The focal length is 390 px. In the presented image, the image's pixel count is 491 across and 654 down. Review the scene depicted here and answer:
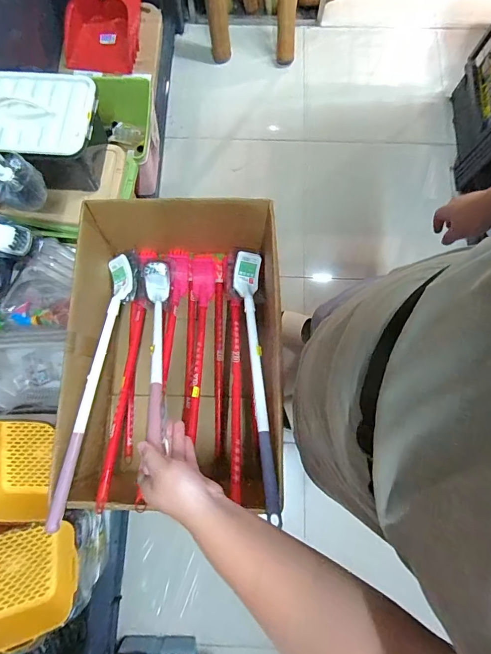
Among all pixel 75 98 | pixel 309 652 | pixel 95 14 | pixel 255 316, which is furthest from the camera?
pixel 95 14

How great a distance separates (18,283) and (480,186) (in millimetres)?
1717

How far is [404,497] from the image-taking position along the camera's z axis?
0.29m

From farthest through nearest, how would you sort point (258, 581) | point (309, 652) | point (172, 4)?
point (172, 4) > point (258, 581) > point (309, 652)

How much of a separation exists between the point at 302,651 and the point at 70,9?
6.505ft

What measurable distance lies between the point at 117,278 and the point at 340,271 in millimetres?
990

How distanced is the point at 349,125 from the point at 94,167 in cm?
123.0

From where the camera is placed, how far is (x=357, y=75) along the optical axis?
5.864 feet

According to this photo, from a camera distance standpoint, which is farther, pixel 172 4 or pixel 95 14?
pixel 172 4

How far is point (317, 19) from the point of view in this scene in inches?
69.09

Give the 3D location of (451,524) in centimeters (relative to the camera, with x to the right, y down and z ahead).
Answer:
(12.4, 11.9, 24.8)

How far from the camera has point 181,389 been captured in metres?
0.96

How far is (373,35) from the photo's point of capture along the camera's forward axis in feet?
5.95

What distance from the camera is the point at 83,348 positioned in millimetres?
743

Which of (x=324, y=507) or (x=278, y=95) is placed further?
(x=278, y=95)

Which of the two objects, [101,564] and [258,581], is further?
[101,564]

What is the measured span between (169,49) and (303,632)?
6.474ft

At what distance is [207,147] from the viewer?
1.56m

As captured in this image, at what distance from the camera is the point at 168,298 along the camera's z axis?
842 millimetres

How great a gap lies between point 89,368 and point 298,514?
1.504ft

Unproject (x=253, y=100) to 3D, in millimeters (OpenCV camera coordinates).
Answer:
(37, -1052, 1715)

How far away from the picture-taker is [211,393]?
96.7 centimetres

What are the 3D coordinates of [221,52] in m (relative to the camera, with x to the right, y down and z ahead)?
(-0.118, -1.346, 1.790)
